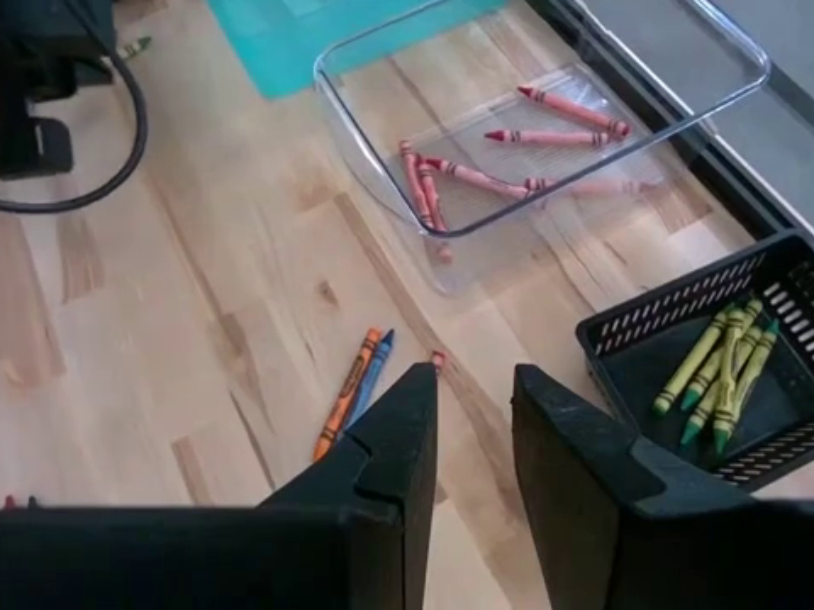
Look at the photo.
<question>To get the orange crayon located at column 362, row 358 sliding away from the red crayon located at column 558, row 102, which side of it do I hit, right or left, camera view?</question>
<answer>right</answer>
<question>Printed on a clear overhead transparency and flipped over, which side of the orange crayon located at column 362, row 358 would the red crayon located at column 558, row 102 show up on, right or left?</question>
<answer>left</answer>
